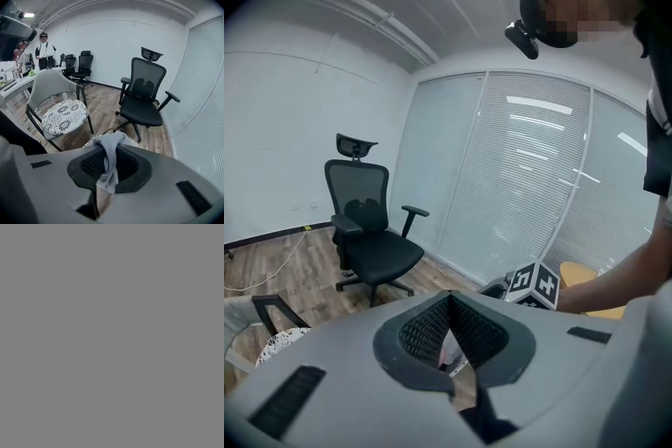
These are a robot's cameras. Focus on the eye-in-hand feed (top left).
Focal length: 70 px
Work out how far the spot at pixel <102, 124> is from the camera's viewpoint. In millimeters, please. 1049 mm
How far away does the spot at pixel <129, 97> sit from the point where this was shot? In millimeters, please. 897 mm
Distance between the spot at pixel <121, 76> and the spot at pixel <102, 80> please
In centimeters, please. 65.8 cm
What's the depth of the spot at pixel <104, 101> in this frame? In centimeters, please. 152.9 cm
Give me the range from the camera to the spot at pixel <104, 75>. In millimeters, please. 2004 mm
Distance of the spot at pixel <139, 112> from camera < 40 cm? no
